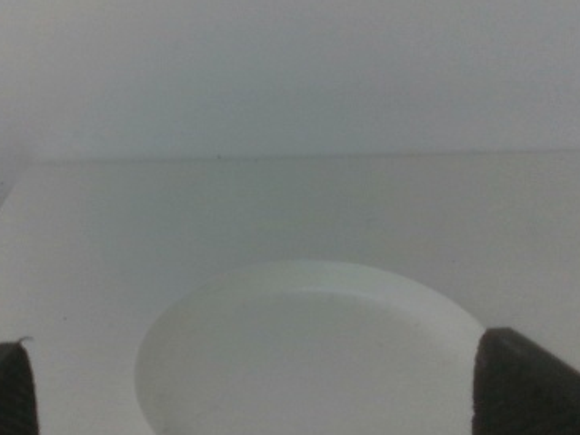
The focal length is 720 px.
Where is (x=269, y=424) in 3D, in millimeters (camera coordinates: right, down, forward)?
(-10, 99, 347)

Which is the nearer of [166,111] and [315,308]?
[315,308]

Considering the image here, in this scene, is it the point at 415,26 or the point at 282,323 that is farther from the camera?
the point at 415,26

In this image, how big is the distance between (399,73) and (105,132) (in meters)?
0.26

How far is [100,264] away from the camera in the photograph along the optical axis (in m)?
0.48

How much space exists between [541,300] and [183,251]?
0.754ft

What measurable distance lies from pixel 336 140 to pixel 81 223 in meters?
0.24

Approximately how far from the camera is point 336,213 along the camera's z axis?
0.54 meters

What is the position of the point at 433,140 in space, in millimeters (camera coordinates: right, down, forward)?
(126, -68, 645)

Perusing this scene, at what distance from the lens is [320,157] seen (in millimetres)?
636

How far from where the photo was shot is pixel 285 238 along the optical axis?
510 millimetres

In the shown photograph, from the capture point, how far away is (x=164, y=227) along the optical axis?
52.4cm

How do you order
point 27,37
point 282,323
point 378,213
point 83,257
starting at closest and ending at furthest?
1. point 282,323
2. point 83,257
3. point 378,213
4. point 27,37

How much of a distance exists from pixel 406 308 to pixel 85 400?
0.604 feet

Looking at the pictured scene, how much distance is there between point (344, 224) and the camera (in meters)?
0.53

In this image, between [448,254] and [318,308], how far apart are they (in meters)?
0.11

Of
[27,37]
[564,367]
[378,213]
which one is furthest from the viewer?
[27,37]

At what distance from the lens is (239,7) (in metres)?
0.58

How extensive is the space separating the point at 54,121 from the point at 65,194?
81 mm

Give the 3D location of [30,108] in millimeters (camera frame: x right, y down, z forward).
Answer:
(-225, -95, 610)

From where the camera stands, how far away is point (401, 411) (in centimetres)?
35.5

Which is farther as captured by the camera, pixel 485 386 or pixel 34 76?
pixel 34 76

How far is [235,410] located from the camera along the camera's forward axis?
1.165 feet
